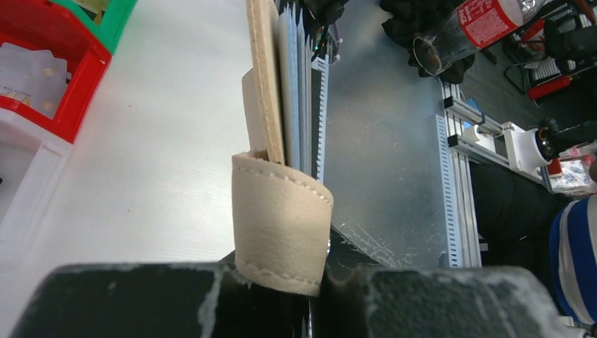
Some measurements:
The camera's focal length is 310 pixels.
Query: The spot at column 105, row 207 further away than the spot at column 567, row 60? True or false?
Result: false
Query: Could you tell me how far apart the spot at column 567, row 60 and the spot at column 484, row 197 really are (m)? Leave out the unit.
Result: 3.607
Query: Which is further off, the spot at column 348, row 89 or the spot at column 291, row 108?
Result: spot at column 348, row 89
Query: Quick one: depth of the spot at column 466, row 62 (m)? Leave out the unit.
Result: 0.843
